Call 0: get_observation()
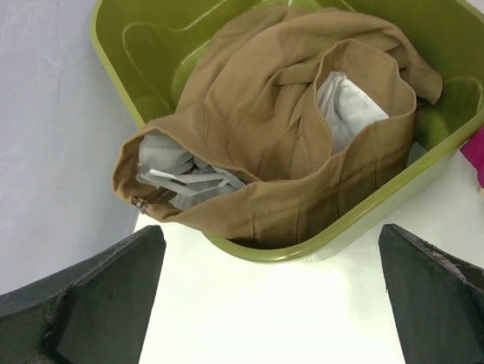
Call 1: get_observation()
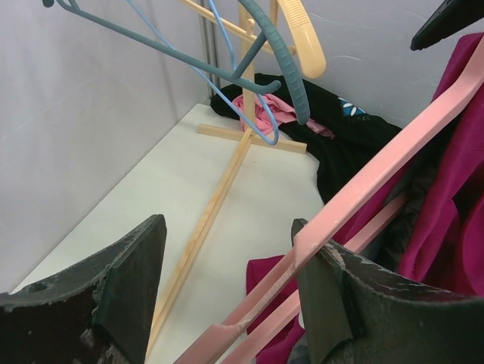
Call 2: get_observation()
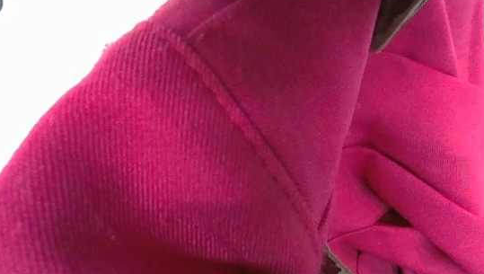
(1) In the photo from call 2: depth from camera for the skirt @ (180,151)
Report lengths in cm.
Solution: approx. 7 cm
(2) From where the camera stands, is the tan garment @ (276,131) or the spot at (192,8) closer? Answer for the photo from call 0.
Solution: the tan garment @ (276,131)
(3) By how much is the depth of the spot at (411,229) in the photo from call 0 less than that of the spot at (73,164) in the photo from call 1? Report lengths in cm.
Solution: 20 cm
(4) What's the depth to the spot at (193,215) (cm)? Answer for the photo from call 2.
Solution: approx. 7 cm
